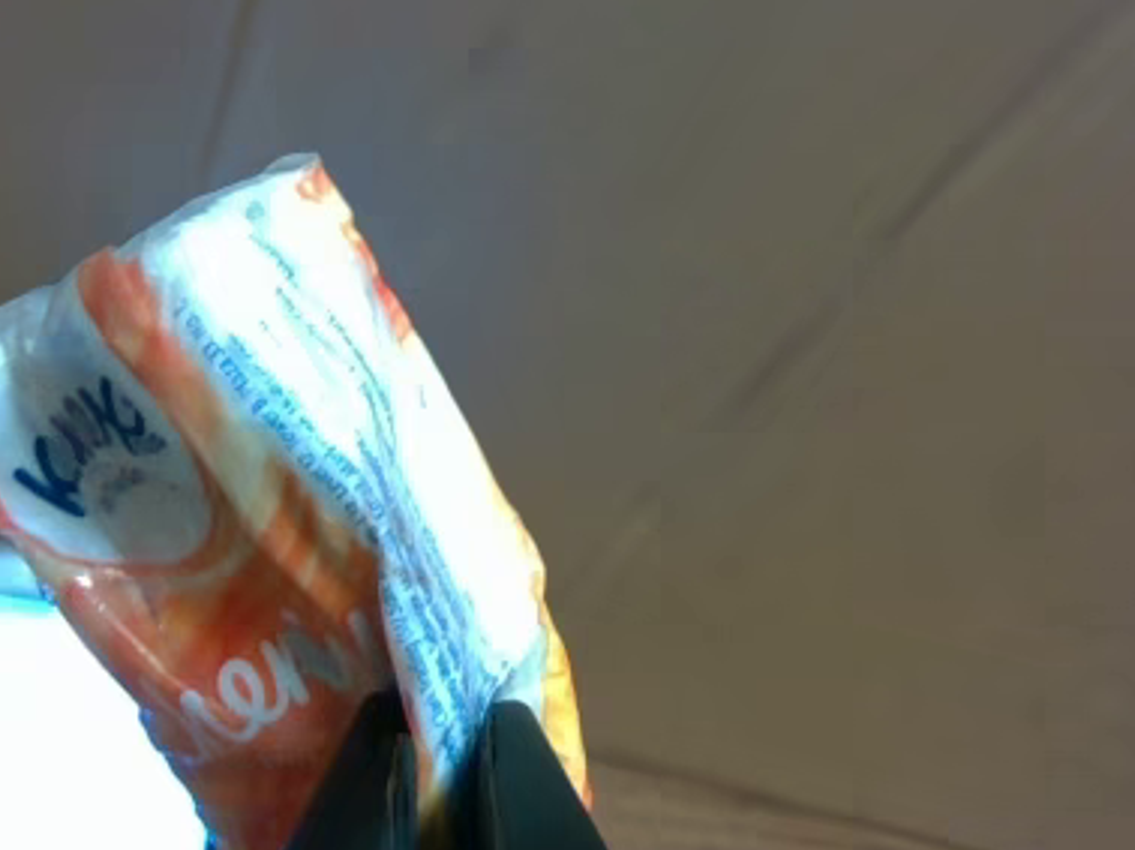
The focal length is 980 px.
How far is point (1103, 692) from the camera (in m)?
0.35
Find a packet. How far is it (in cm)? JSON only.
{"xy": [190, 425], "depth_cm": 8.9}
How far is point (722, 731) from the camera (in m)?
0.39
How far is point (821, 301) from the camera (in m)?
0.24
